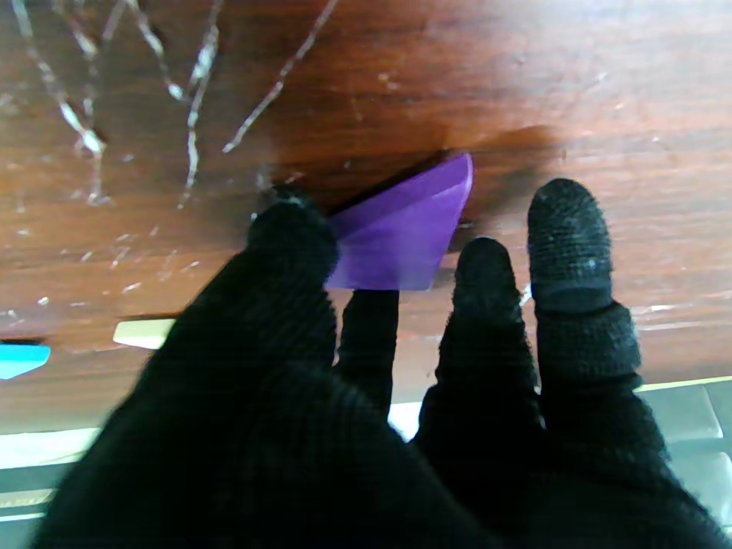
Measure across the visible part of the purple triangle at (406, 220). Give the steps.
Physical size ≈ 3.4 cm
Edge pixels: (332, 217), (457, 223)
Apparent size = sqrt((457 - 332)^2 + (223 - 217)^2) = 125 px
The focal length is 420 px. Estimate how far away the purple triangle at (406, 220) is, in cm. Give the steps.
Depth = focal length * physical size / apparent size = 420 * 3.4 / 125 = 11.4 cm
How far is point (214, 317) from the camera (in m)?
0.075
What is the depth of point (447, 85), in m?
0.087
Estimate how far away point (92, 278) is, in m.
0.146
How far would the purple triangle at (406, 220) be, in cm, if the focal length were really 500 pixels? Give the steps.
Depth = focal length * physical size / apparent size = 500 * 3.4 / 125 = 13.6 cm
